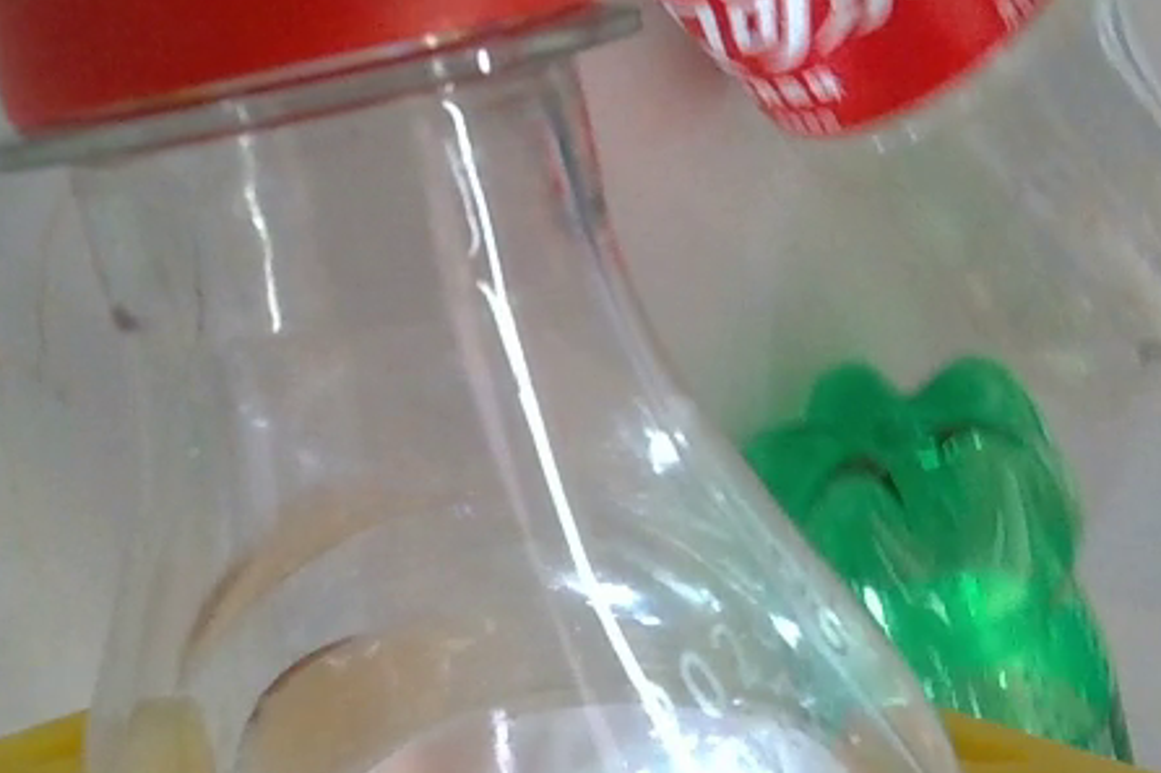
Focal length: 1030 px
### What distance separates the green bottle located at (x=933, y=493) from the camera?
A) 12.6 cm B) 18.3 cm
B

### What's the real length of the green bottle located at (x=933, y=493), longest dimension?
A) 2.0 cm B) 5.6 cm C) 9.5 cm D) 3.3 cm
C

